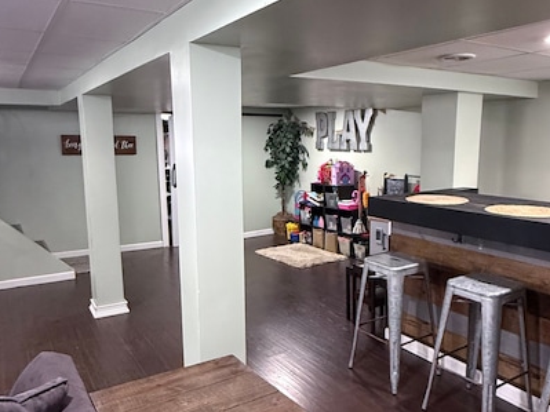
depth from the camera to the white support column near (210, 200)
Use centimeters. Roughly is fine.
The white support column near (210, 200) sits about 234 cm away.
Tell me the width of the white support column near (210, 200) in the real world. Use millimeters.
About 263 mm, judging by the image.
